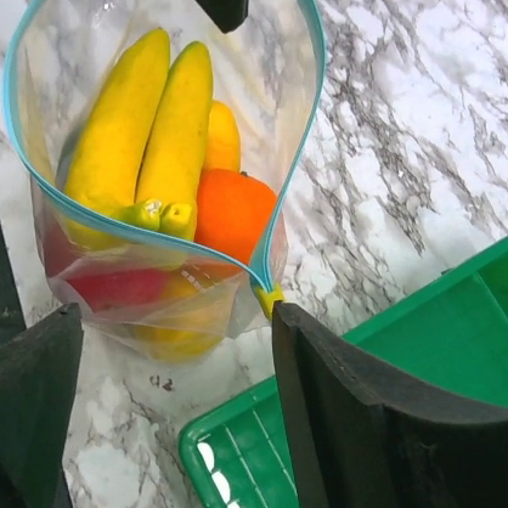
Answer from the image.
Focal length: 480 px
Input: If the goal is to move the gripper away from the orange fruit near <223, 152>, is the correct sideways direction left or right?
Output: left
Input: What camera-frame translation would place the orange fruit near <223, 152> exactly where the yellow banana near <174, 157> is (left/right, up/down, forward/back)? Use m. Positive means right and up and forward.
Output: [-0.029, -0.015, -0.058]
